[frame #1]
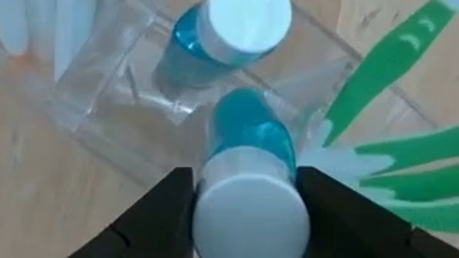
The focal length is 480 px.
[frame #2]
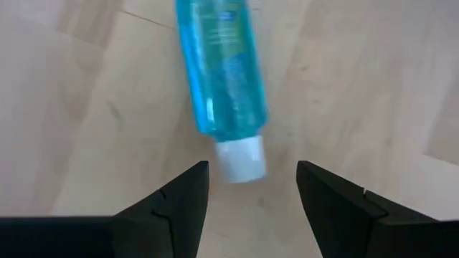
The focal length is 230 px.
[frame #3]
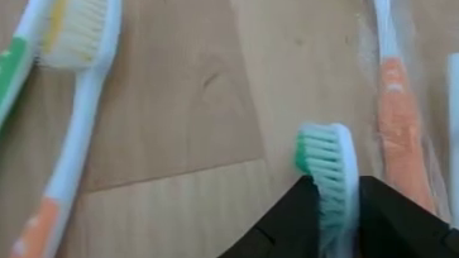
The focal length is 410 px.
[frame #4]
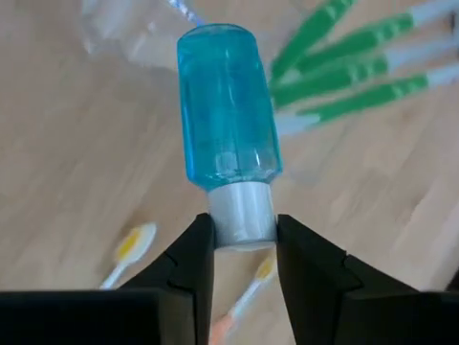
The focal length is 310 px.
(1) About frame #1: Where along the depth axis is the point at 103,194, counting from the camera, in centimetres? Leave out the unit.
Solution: 20.1
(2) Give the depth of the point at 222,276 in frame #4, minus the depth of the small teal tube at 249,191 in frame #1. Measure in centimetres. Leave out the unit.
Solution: 15.4
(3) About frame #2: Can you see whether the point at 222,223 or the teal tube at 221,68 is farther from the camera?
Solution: point at 222,223
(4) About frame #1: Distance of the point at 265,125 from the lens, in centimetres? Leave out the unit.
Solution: 11.1
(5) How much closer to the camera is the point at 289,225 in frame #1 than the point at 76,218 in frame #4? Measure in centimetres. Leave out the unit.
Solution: 9.9
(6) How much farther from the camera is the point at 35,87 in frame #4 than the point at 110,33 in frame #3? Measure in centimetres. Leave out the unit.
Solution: 2.2
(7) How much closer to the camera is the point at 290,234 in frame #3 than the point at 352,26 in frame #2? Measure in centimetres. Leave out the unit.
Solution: 5.7
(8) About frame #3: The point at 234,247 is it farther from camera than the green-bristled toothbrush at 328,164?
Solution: no
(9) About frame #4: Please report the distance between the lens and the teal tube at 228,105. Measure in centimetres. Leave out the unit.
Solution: 10.4
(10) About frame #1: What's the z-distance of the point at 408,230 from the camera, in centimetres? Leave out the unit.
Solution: 7.5
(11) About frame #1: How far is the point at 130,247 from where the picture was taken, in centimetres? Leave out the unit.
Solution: 6.7
